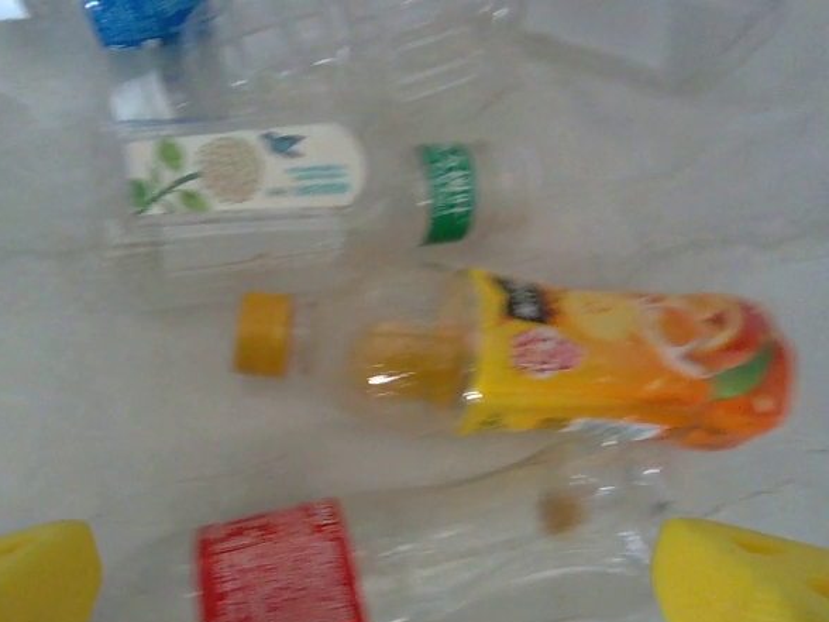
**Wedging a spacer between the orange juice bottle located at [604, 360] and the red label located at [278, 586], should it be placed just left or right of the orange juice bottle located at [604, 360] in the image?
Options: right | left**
left

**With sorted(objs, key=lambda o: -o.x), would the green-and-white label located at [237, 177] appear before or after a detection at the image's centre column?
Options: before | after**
after

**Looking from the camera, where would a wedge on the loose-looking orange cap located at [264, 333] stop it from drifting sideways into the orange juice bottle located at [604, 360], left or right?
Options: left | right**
right

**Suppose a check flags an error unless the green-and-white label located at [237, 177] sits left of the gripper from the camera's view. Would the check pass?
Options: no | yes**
yes

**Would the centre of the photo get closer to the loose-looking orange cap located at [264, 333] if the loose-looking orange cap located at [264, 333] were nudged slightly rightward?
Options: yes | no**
yes

